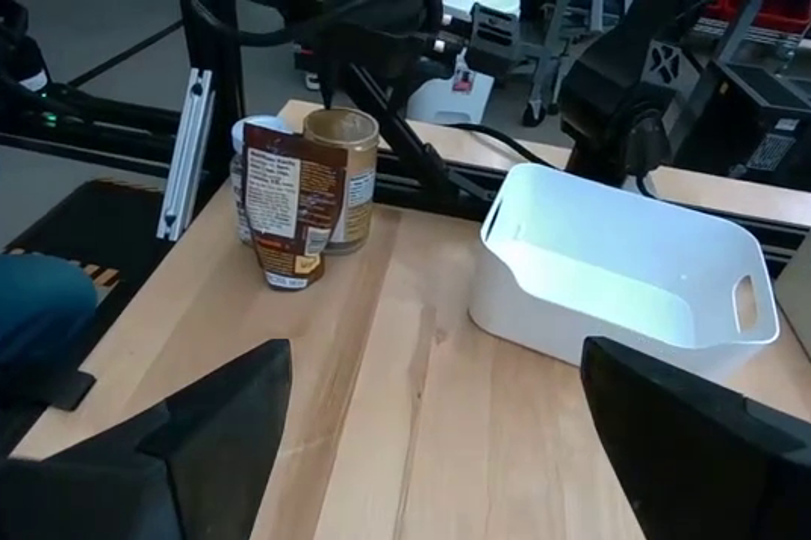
Input: hey, is the brown packet to the right of the gripper right now?
Output: no
Input: Tell me the move, in the camera's own directions (left/right, up/down, forward/back), that brings the tan-lidded jar at 341,127 to where the brown packet at 292,189 is. Measure in centimeters.
Output: 3.3 left, 5.1 down, 2.1 back
